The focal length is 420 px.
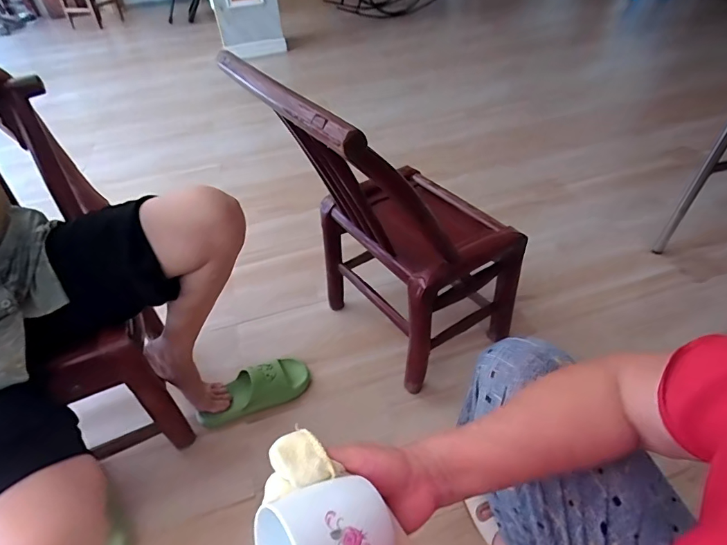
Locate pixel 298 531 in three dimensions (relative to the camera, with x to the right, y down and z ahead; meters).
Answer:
(-0.044, 0.176, 0.283)

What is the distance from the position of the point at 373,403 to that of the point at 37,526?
0.577 m

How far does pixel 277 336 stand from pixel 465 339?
489 mm

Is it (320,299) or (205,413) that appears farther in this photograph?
(320,299)

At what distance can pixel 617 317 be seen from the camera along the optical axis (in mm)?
1032

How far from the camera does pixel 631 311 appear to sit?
40.62 inches

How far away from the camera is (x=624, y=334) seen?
3.331 feet

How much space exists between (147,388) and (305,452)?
52.6cm

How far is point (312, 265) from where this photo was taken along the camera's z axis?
3.960ft

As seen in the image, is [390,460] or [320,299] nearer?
[390,460]

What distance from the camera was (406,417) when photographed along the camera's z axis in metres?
0.874

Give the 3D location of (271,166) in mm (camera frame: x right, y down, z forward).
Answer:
(-380, -440, 1730)

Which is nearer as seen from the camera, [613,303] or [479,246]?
[479,246]

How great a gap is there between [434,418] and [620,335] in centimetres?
51.6

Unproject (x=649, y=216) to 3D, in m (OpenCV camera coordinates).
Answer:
(0.887, -0.175, 1.293)

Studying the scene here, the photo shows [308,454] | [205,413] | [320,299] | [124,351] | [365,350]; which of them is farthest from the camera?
[320,299]

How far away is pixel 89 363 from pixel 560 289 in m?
1.047

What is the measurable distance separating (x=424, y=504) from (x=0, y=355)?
0.624 metres

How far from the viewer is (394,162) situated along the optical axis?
1898mm

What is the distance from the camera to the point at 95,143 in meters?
2.052

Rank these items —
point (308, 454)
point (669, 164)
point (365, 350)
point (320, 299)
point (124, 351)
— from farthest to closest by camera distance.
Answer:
point (669, 164)
point (320, 299)
point (365, 350)
point (124, 351)
point (308, 454)

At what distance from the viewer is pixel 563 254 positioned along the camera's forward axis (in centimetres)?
116.7

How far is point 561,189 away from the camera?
1.431 meters
